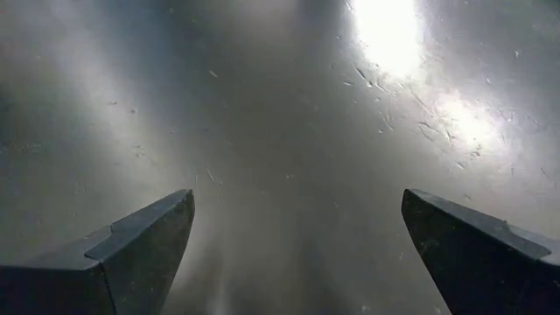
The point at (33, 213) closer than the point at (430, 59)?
yep

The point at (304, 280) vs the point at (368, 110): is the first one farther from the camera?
nope

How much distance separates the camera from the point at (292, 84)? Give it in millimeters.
around 223 millimetres

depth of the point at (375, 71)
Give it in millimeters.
around 241 millimetres

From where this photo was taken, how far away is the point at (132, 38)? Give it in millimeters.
around 221 millimetres

